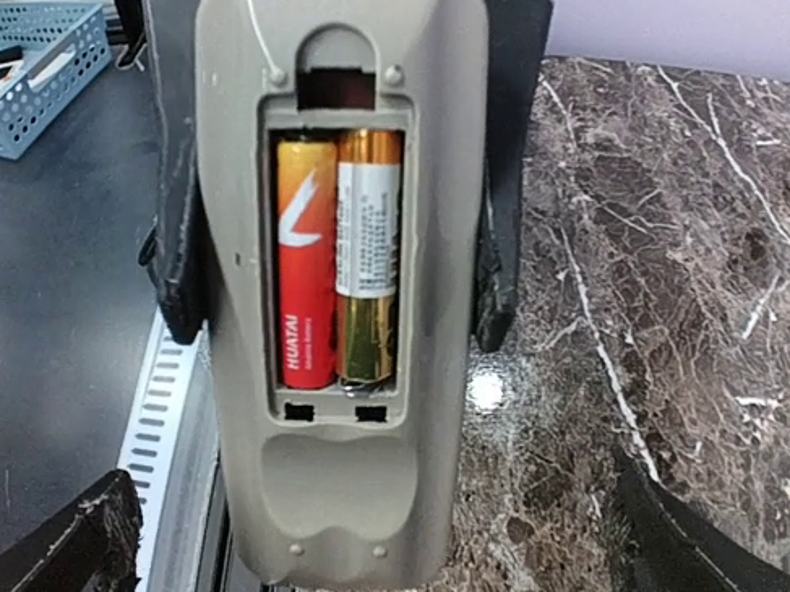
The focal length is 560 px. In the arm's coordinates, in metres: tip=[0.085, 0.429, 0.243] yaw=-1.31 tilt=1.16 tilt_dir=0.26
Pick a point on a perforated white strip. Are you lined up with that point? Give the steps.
Perforated white strip: pixel (148, 450)
Going straight down, the gripper lands at: (371, 511)
Gap right in the picture: about -0.146 m
Gap up in the picture: about 0.079 m
Picture right, in the arm's axes = (cos(yaw), sin(yaw)) = (cos(-1.31), sin(-1.31)) = (0.258, -0.966)
Picture up, in the arm's axes = (-sin(yaw), cos(yaw)) = (0.966, 0.258)
Move = gap right * picture right + gap up * picture up = -0.146 * (0.258, -0.966) + 0.079 * (0.966, 0.258) = (0.039, 0.161) m
Target = tip + move = (0.085, 0.429) + (0.039, 0.161) = (0.124, 0.590) m
Length of the move = sqrt(0.039^2 + 0.161^2) = 0.166 m
Lined up (within 0.02 m)? 0.166 >= 0.02, so no
